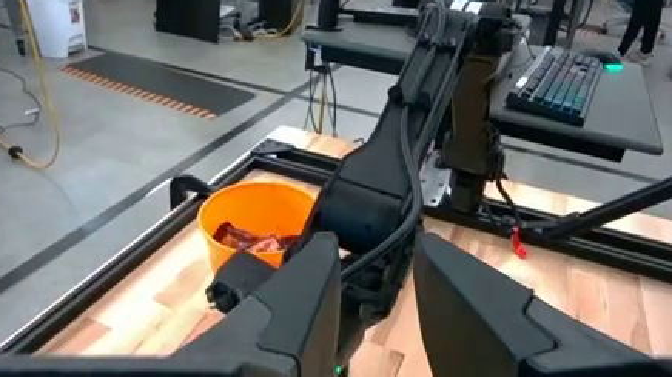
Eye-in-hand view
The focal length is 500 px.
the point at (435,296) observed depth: 0.09 m
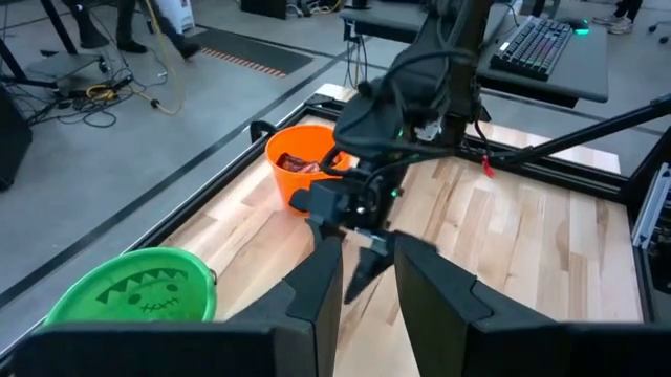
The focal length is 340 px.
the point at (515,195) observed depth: 0.67 m
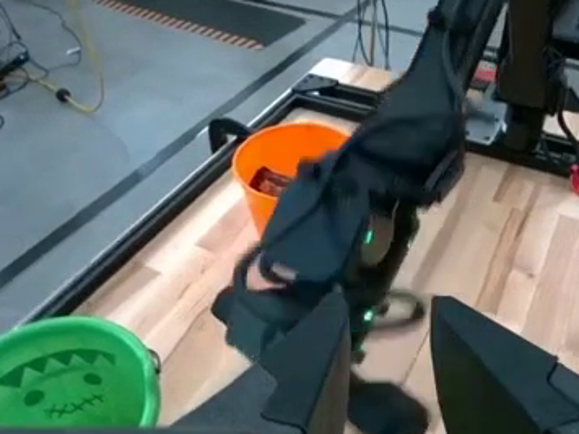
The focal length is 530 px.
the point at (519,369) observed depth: 0.07 m
